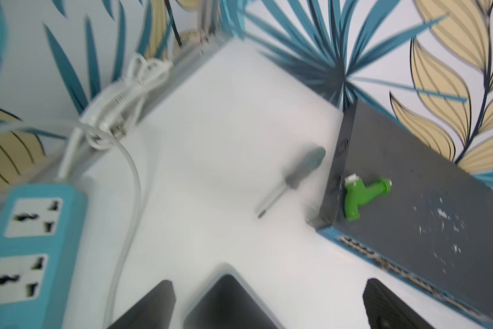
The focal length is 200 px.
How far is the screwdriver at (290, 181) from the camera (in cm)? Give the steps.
Actual span ≈ 16.0 cm
Edge pixels: (258, 215), (324, 148)
Apparent span = √((324 − 258)² + (215 − 148)²) = 94 px
Depth = focal length × actual span / apparent span = 200 × 16.0 / 94 = 34.0 cm
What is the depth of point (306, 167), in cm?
32.3
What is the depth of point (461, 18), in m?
0.29
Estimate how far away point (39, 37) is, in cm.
20.0
